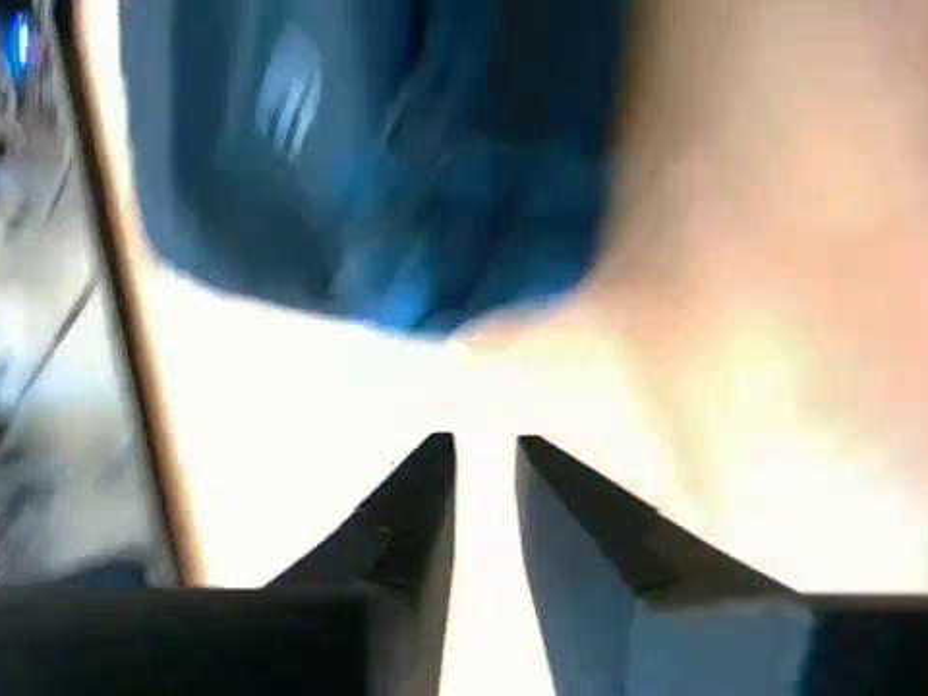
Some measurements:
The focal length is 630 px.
Prompt: Could you estimate how far the backpack at pixel (368, 157) is from the fingertips of the gripper, in millimetres?
Response: About 103 millimeters

